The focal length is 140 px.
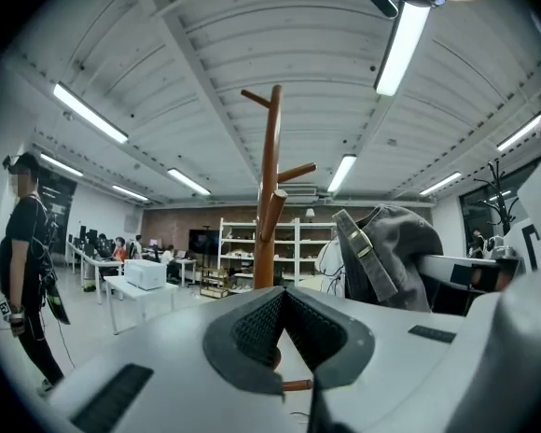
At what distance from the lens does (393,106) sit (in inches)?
38.00

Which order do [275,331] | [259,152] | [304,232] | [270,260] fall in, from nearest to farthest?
[275,331], [270,260], [259,152], [304,232]

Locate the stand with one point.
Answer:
[270, 197]

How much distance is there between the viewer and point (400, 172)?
2.321m

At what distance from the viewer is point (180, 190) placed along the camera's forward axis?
3.849 metres

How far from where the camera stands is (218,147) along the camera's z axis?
2221 mm

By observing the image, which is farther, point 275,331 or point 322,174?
point 322,174

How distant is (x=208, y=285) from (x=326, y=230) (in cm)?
332.8

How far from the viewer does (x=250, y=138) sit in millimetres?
2006

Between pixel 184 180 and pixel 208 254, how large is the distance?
2.087m

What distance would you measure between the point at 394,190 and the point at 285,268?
146.18 inches

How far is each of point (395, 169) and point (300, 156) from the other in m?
2.109

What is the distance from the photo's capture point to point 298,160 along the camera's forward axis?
251.6 centimetres

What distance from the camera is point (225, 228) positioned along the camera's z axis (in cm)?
368.9

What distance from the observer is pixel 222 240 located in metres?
3.517

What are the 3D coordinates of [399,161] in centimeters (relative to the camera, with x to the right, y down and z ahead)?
(248.1, -109.0, 200.8)

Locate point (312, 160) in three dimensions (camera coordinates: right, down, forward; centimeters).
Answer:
(76.5, -104.8, 247.1)
